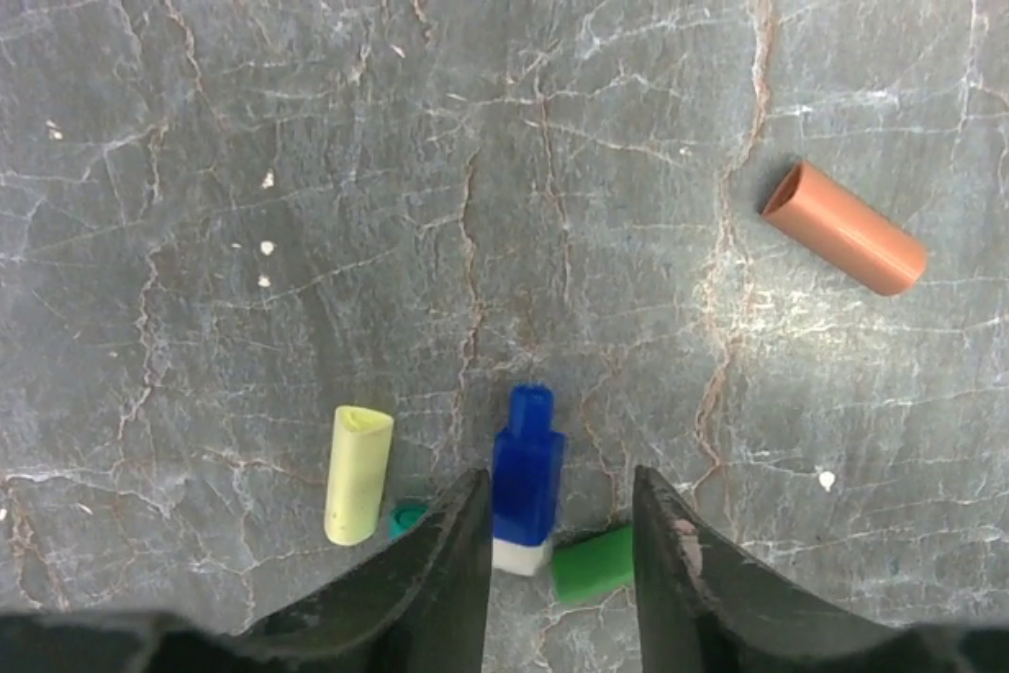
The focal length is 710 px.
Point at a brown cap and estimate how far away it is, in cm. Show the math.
Location: (818, 213)
Endpoints: (779, 185), (914, 282)
Size in the image = sqrt((914 - 779)^2 + (282 - 185)^2) = 166 px
Actual size ≈ 3.2 cm
Depth = focal length * actual size / size in the image = 710 * 3.2 / 166 = 13.7 cm
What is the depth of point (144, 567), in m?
0.178
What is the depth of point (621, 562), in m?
0.166
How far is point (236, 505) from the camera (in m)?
0.170
